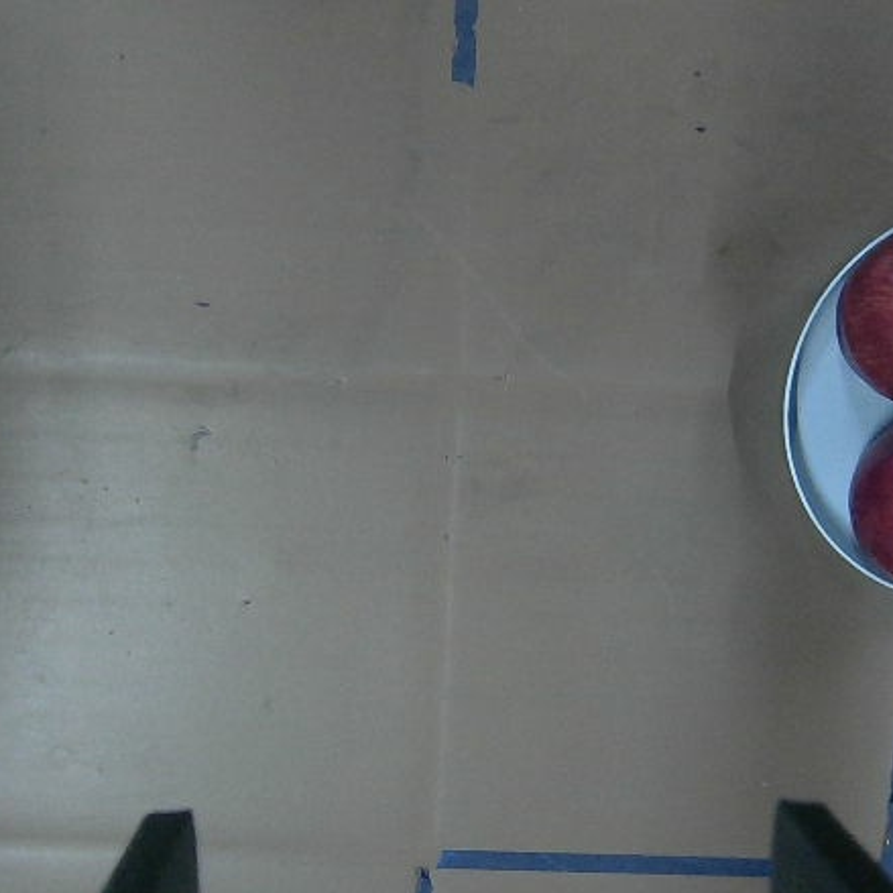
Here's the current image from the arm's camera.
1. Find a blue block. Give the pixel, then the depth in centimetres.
There isn't a blue block in this view.
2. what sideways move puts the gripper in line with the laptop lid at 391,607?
I can't see the laptop lid here.
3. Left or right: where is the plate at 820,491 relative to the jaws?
Right
